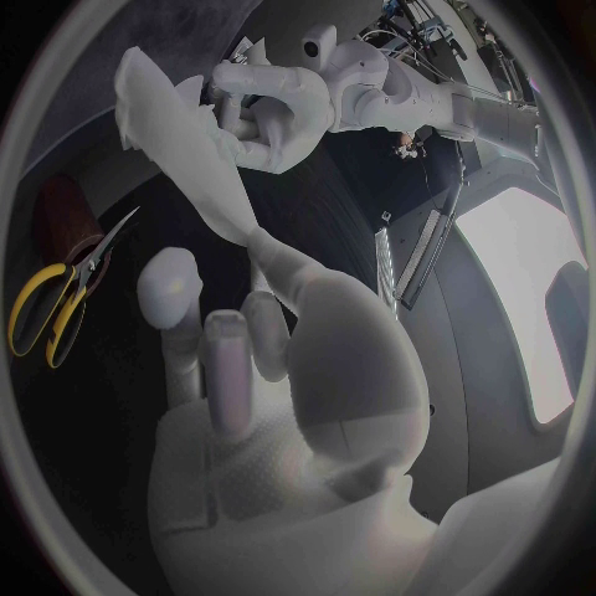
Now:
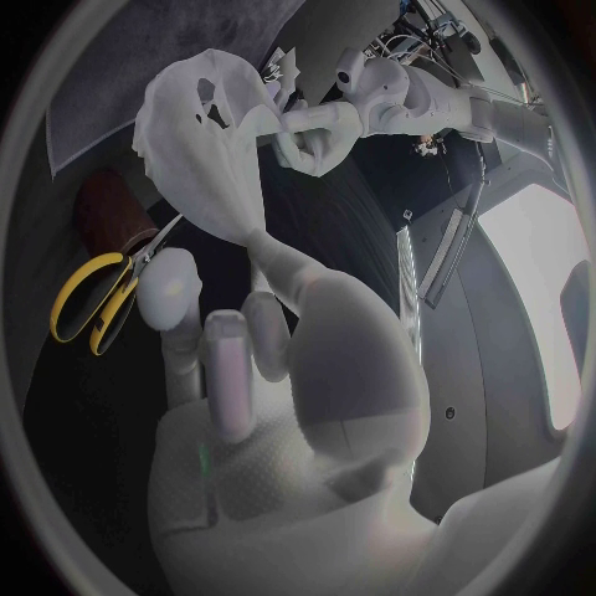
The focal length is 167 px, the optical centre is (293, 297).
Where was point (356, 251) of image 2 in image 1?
[333, 252]
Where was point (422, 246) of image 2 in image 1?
[400, 247]
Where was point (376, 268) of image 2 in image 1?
[354, 269]
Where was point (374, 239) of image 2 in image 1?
[352, 239]
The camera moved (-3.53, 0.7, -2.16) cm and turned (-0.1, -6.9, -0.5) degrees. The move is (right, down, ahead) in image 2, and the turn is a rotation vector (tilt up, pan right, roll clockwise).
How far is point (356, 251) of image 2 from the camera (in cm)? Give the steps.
In image 1: (333, 252)
Lens distortion: too large to triangulate
Estimated depth ≈ 144.4 cm
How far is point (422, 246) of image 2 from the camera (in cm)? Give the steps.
In image 1: (400, 247)
Lens distortion: too large to triangulate
Estimated depth ≈ 194.5 cm
